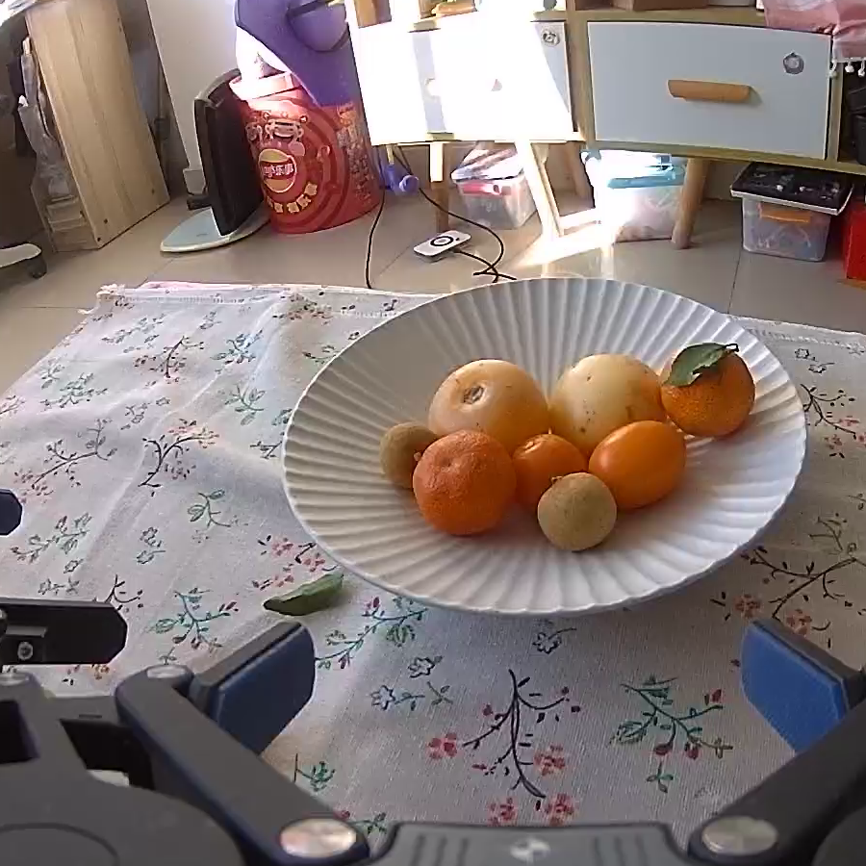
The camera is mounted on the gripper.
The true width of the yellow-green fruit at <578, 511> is 3 cm.
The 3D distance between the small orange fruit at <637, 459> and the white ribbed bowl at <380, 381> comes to 13 cm.
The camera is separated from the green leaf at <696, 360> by 27 cm.
